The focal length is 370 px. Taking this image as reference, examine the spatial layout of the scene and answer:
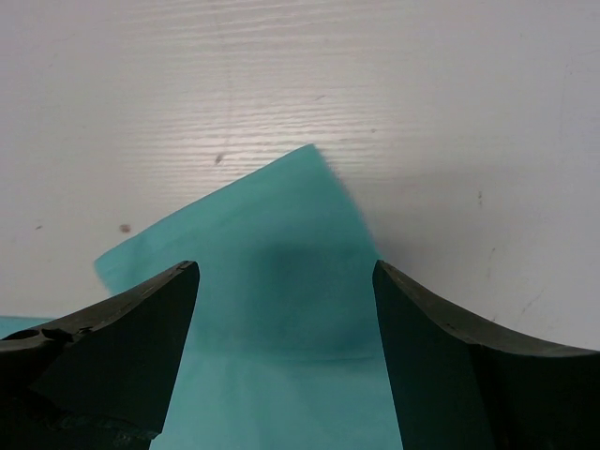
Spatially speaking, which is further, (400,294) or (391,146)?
(391,146)

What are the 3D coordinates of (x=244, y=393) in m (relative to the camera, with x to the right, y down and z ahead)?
(-0.037, 0.106, 0.239)

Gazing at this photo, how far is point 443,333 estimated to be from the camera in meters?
0.080

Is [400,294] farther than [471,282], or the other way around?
[471,282]

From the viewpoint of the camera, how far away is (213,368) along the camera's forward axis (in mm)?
237

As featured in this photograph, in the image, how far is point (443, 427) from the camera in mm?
79

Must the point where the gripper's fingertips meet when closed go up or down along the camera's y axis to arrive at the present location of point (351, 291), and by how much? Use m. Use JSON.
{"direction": "down", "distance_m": 0.020}

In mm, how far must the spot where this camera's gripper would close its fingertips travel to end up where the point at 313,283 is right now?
79

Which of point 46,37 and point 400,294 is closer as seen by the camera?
point 400,294

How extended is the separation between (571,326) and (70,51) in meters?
0.343

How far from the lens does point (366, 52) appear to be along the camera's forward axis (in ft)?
0.675

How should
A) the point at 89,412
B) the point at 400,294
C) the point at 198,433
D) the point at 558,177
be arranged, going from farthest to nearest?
the point at 198,433 > the point at 558,177 > the point at 400,294 > the point at 89,412

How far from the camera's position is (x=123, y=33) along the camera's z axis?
209 mm

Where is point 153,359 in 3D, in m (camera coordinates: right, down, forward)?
(-0.042, 0.037, 0.105)

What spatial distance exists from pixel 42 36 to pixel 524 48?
0.903ft

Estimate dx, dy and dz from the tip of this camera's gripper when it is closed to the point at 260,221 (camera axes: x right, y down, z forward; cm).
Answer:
(-1.8, -2.2, 7.2)

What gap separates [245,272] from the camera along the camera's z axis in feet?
0.743

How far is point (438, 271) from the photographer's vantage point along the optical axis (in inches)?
8.72

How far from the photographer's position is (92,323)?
83mm

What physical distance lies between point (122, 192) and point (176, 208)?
0.115 feet

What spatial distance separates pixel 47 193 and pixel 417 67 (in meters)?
0.234

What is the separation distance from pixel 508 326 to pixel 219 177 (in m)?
0.199

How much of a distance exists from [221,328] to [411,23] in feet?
0.695

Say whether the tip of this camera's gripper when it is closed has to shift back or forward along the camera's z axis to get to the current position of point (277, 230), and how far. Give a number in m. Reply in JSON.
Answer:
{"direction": "forward", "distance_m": 0.072}

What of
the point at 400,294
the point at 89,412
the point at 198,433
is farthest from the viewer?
the point at 198,433

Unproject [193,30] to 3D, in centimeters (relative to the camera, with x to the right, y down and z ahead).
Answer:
(-6.1, -11.4, 20.8)

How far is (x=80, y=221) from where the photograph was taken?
0.744 feet
